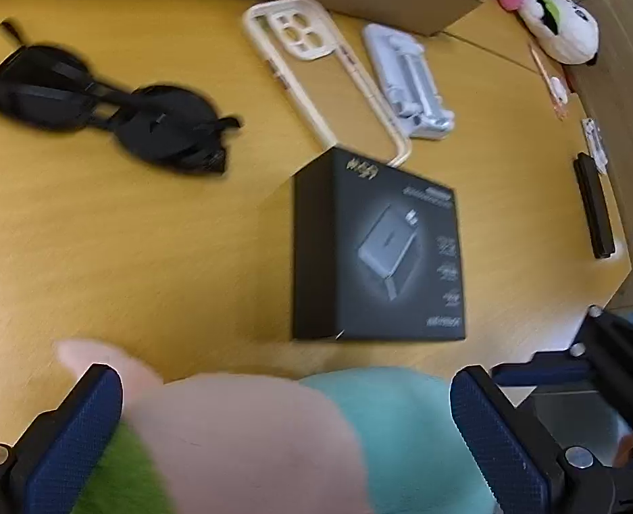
### Pick the nearer of pixel (318, 38) and pixel (38, 118).
Pixel (38, 118), I think.

### Pixel (74, 182) and pixel (119, 444): which of them is farther from the lens?
Pixel (74, 182) is more distant.

### Find the distance between pixel (569, 186) and the camera. Report lengths in cm.
53.3 cm from the camera.

### Pick the farther one: pixel (87, 204) or pixel (565, 329).
The farther one is pixel (565, 329).

### Quick check: how far is pixel (318, 38) from pixel (119, 444)? Report lengths in cm.
Approximately 29.8 cm.

